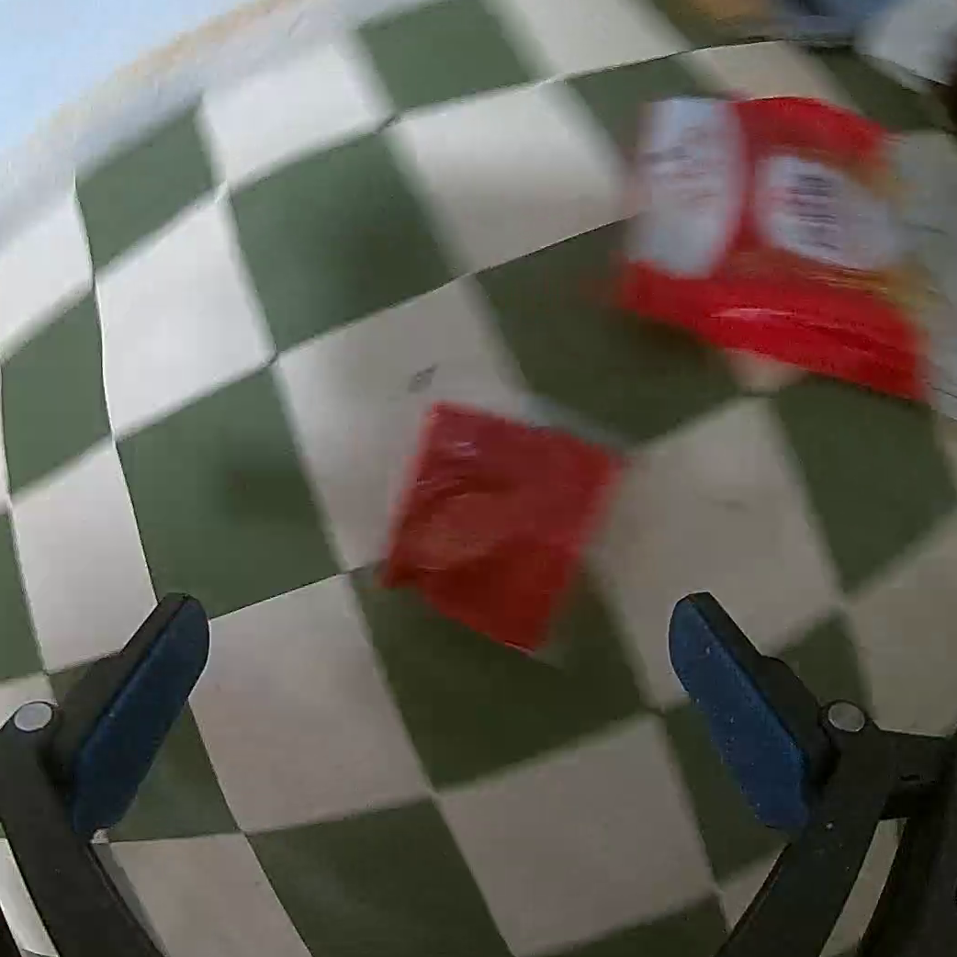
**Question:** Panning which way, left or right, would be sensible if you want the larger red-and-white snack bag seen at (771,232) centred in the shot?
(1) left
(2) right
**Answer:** (2) right

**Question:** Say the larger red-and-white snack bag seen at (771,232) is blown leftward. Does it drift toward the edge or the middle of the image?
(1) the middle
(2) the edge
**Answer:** (1) the middle

